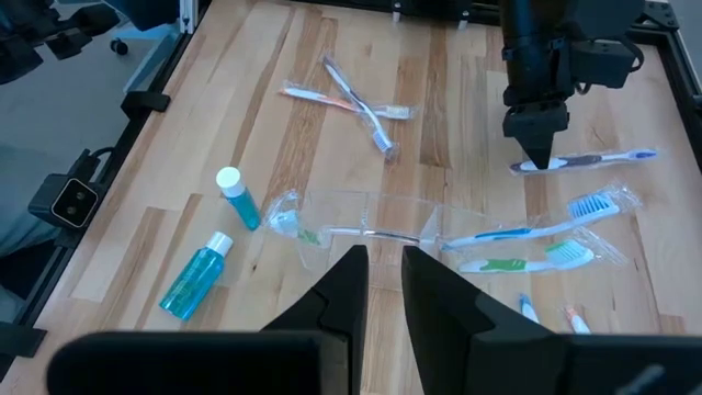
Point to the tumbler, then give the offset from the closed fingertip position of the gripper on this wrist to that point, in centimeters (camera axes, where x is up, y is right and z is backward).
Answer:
(397, 215), offset (-0.1, 4.3, -30.4)

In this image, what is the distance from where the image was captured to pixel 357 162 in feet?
1.459

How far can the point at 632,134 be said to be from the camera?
1.567ft

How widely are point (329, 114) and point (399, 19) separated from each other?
0.227 meters

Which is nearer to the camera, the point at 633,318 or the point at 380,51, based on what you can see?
the point at 633,318

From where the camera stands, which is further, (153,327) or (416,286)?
(153,327)

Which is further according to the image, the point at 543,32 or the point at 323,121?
the point at 323,121

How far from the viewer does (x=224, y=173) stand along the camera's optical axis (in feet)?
1.083

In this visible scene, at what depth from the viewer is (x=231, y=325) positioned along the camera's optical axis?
353mm

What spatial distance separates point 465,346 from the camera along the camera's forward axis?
60 mm

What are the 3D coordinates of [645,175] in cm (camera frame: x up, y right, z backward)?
(3.0, 37.3, -44.7)

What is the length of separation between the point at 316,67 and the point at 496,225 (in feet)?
1.082

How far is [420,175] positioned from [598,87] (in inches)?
12.42

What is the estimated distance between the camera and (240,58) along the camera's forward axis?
52.3 centimetres

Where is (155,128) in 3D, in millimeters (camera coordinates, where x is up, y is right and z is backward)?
(91, -255, -461)

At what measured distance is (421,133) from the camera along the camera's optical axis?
0.469 metres

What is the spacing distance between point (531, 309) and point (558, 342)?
0.378 m

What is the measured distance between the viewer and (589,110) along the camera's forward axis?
49.6 centimetres
